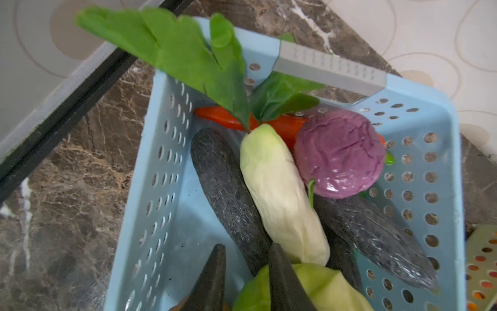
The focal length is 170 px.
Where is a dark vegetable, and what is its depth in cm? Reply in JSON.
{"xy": [354, 218], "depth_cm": 13.3}
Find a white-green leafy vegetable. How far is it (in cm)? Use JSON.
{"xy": [271, 177], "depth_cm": 11.6}
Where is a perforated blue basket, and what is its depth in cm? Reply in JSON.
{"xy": [423, 119], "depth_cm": 14.0}
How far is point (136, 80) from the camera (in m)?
0.169
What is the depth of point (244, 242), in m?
0.134
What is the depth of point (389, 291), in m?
0.148
